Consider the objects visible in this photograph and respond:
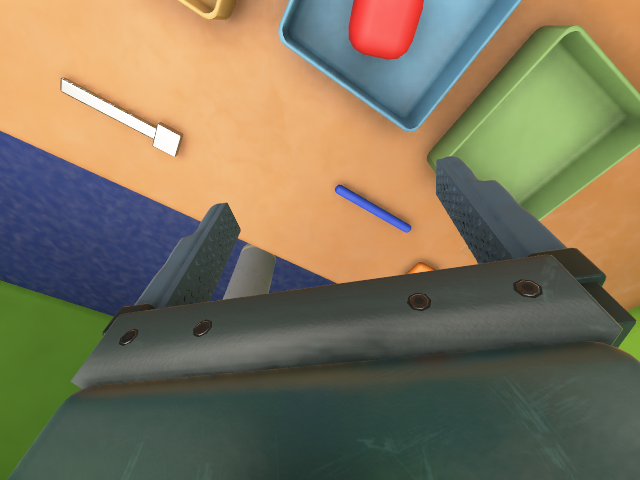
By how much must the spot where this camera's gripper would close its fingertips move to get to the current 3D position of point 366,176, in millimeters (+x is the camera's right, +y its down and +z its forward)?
(61, -67, 240)

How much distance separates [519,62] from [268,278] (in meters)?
0.699

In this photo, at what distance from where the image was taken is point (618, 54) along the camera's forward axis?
298 mm

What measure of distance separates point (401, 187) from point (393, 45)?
189 millimetres

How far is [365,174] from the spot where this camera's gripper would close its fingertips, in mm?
255

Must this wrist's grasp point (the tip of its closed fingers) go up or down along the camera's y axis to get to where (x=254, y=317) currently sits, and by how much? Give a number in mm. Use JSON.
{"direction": "down", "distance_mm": 41}

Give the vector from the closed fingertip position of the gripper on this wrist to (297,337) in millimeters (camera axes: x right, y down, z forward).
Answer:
(-10, 43, -92)

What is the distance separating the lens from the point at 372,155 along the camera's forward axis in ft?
1.222

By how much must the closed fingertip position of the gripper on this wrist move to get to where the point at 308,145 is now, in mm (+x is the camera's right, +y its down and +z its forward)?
(-20, -102, 216)

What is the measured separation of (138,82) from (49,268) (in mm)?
1875

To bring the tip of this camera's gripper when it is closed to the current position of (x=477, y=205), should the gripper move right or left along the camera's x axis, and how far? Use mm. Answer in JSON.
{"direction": "right", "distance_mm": 52}

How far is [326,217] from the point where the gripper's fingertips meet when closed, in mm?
285

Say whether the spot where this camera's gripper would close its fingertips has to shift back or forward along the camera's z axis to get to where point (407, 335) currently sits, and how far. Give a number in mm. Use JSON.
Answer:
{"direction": "back", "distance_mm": 98}

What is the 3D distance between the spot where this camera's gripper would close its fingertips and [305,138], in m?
0.238

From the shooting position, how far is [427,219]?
43.2 centimetres

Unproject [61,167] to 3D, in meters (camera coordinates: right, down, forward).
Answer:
(-1.123, -0.315, 1.207)

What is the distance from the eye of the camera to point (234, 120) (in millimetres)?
350

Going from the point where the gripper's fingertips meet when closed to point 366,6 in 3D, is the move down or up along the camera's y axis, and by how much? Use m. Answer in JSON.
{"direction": "up", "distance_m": 0.172}

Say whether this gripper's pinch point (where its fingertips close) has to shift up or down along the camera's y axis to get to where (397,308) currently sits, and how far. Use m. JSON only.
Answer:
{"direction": "down", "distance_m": 0.037}

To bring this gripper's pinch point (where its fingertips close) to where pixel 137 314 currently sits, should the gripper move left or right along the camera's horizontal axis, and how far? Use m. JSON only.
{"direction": "left", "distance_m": 0.055}
